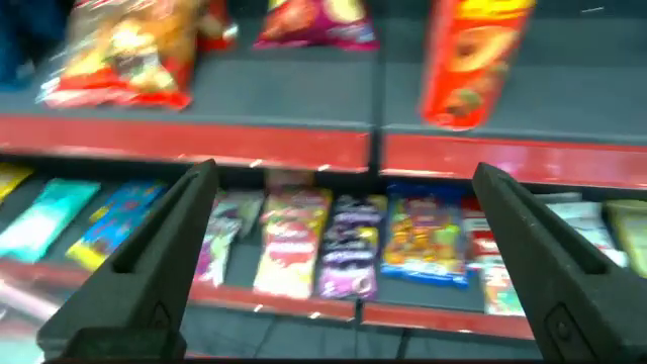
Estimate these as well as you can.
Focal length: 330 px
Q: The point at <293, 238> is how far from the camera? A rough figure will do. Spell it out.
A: sixty-seven centimetres
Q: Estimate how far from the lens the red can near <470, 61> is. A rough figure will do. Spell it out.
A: twenty-seven centimetres
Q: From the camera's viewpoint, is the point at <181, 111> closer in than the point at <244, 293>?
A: yes
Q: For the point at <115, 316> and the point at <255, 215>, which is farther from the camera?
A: the point at <255, 215>
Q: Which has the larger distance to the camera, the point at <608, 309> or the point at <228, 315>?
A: the point at <228, 315>
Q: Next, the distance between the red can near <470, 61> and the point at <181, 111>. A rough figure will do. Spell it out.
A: twenty-nine centimetres
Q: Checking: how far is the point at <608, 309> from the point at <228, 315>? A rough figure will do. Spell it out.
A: one hundred two centimetres
